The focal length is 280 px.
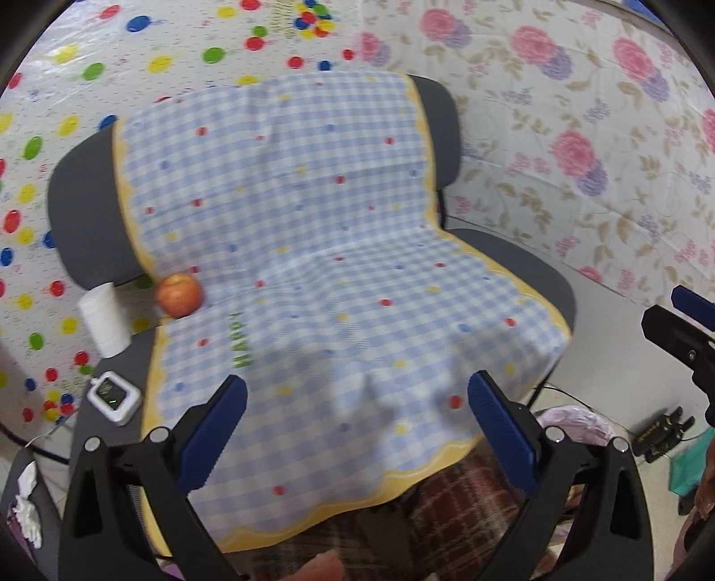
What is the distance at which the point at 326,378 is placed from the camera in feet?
0.895

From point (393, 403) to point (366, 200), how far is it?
38.1cm

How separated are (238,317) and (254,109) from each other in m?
0.330

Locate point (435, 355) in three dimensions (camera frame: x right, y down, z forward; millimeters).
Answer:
(89, 62, 298)

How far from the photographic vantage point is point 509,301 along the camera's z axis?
0.368m

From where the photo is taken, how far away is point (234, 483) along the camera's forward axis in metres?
0.193

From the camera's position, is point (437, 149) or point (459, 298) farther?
point (437, 149)

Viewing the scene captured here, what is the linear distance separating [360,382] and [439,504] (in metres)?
0.213

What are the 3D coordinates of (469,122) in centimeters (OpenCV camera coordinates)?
(28.6, -45.1, 54.5)

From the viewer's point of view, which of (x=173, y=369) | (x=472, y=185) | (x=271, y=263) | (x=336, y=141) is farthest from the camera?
(x=472, y=185)

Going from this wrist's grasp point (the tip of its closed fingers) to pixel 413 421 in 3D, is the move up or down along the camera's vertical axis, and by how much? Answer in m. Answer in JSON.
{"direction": "down", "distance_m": 0.087}

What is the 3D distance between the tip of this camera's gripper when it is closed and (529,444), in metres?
0.087

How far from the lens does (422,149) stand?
487 millimetres

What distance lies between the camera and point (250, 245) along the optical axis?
43.1 cm

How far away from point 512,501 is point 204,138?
2.205 feet

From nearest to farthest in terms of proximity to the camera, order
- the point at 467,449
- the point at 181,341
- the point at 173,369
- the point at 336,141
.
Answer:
the point at 467,449 → the point at 173,369 → the point at 181,341 → the point at 336,141

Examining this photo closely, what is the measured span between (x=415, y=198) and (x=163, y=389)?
0.562 meters

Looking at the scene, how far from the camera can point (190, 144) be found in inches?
12.26

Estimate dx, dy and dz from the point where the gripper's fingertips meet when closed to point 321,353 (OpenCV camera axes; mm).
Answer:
(-39, 22, 167)

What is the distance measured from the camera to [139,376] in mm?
290

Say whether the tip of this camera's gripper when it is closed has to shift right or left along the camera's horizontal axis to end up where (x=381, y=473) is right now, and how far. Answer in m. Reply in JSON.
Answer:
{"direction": "right", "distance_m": 0.024}

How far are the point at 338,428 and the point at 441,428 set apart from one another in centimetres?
10.9

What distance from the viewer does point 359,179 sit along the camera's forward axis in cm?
47.0

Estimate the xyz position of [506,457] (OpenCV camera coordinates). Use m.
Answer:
(0.049, 0.051, 0.069)

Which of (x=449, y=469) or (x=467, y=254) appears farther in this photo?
(x=467, y=254)

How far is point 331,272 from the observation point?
1.446 ft

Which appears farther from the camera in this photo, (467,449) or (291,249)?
(291,249)
